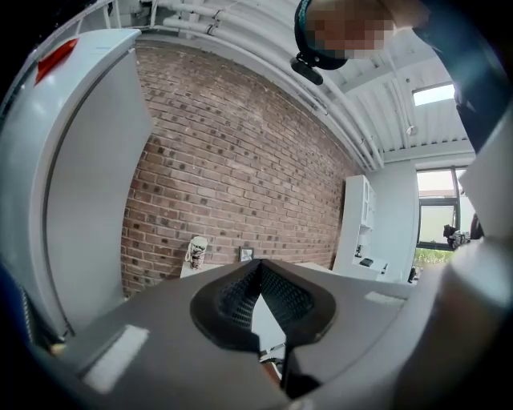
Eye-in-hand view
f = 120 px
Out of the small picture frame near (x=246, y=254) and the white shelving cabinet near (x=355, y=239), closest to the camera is the small picture frame.
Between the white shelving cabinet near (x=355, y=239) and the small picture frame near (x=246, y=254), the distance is 1298 millimetres.
